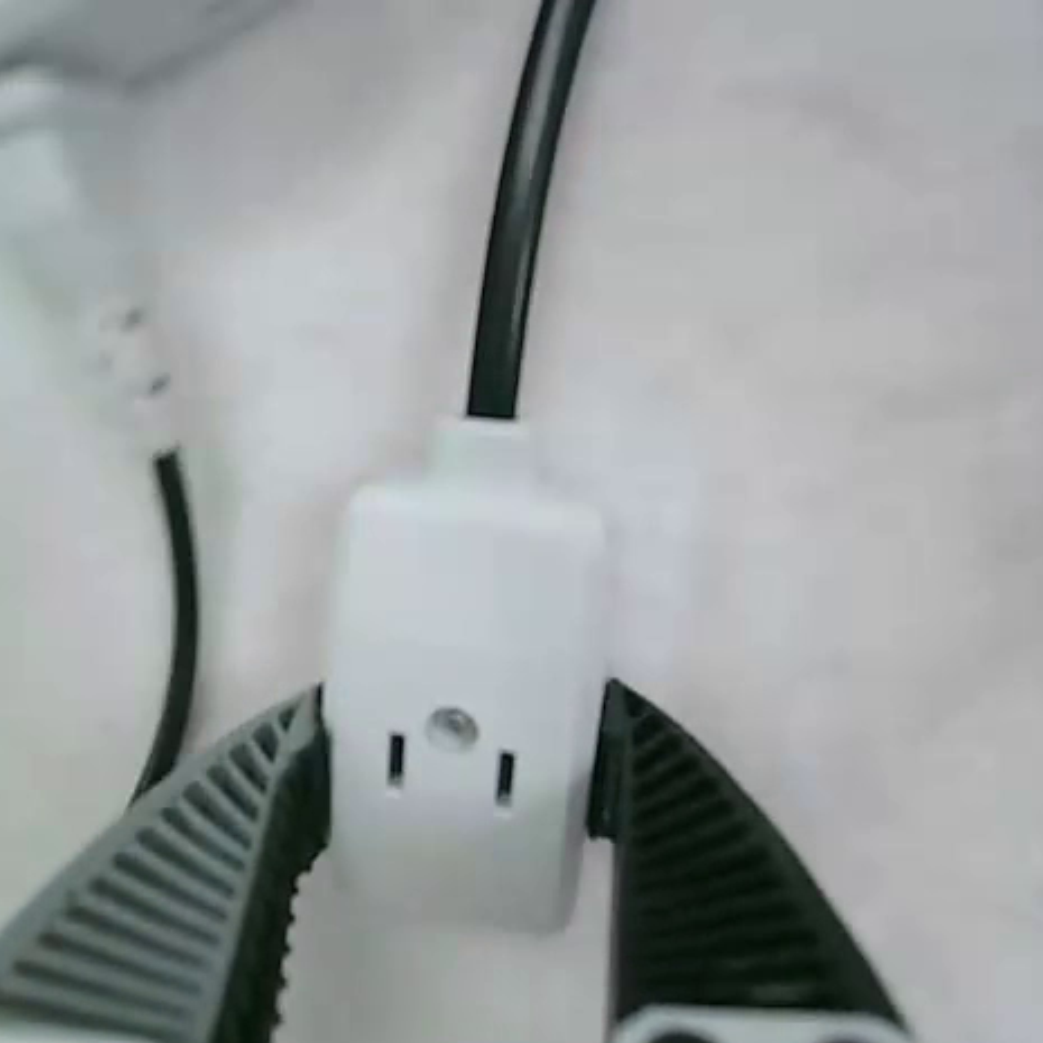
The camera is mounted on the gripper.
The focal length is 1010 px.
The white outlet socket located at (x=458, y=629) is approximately 1.1 in in width.
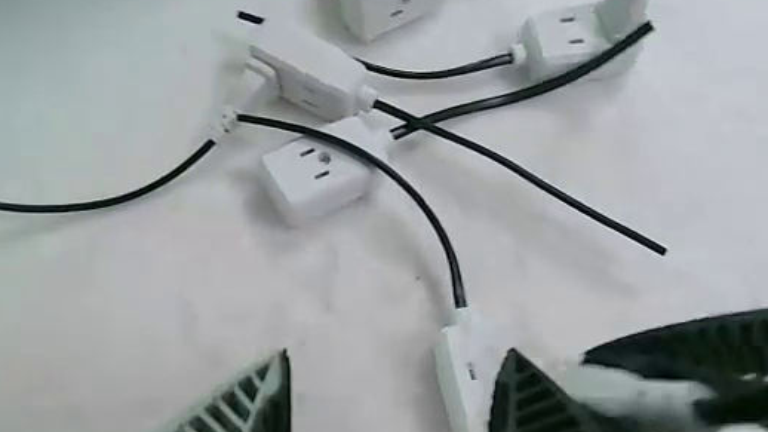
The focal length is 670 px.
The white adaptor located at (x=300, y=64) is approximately 1.2 in in width.
